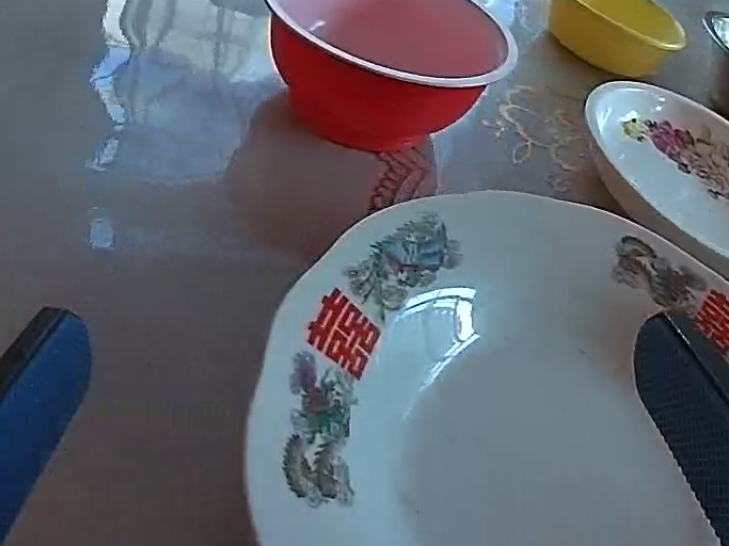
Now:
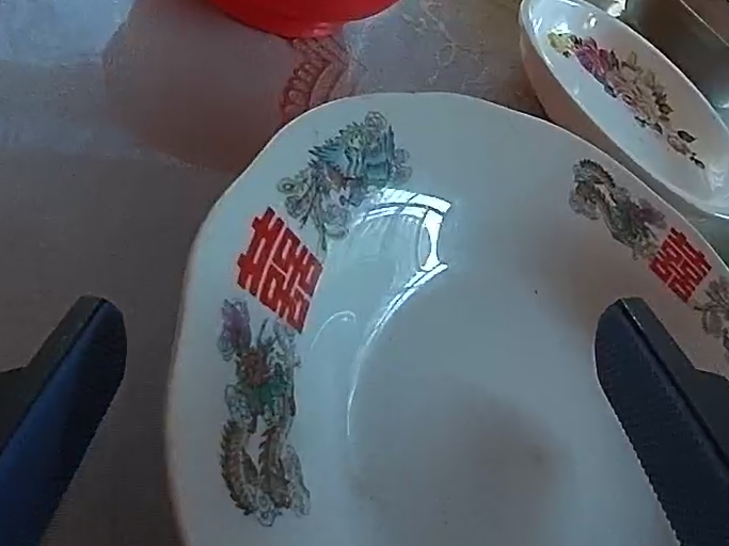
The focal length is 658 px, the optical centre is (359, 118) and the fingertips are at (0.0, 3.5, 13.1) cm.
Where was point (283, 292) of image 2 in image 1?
[345, 350]
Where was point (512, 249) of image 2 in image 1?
[559, 316]
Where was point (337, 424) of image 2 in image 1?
[390, 451]
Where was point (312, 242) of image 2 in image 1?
[372, 314]
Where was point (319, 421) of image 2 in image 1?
[372, 448]
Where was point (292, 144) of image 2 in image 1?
[357, 241]
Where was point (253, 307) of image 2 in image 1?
[319, 359]
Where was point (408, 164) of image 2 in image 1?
[459, 252]
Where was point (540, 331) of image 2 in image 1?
[587, 385]
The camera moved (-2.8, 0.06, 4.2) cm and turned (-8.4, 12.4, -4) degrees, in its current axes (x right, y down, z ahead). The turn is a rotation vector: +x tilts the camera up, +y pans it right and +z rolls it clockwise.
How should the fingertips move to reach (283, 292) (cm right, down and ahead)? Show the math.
In image 1: (345, 350)
Lens distortion: small
Without the rotation = (345, 350) rotated by (8.4, -12.4, 4) degrees = (190, 245)
Shift in x = 190 - 283 = -93 px
Pixels from centre = 190 - 359 = -169 px
Depth = (focal length * move right - pixels from centre * move ahead) / shift = (658 * (-2.8) - (-169) * 4.2) / (-93) = (-1842.4 - (-709.8)) / (-93) = -1132.6 / (-93) = 12.2 cm
Right of the camera = (x - centre x) * depth / focal length = (283 - 359) * 12.2 / 658 = -1.4 cm
Down from the camera = (y - centre y) * depth / focal length = (292 - 118) * 12.2 / 658 = 3.2 cm
From the fingertips = (right, down, depth) - fingertips = (-1.4, 3.2, 12.2) - (0.0, 3.5, 13.1) = (-1.4, -0.3, -0.9) cm
Between the fingers? yes
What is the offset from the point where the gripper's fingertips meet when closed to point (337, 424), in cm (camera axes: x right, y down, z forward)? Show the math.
In image 1: (390, 451)
Lens distortion: large, but it has little effect on this depth
Without the rotation = (390, 451) rotated by (8.4, -12.4, 4) degrees = (230, 338)
Shift in x = 230 - 337 = -107 px
Pixels from centre = 230 - 359 = -129 px
Depth = (focal length * move right - pixels from centre * move ahead) / shift = (658 * (-2.8) - (-129) * 4.2) / (-107) = (-1842.4 - (-541.8)) / (-107) = -1300.6 / (-107) = 12.2 cm
Right of the camera ~ -0.4 cm
Down from the camera ~ 6.2 cm
From the fingertips = (right, down, depth) - fingertips = (-0.4, 6.2, 12.2) - (0.0, 3.5, 13.1) = (-0.4, 2.7, -0.9) cm
Between the fingers? no
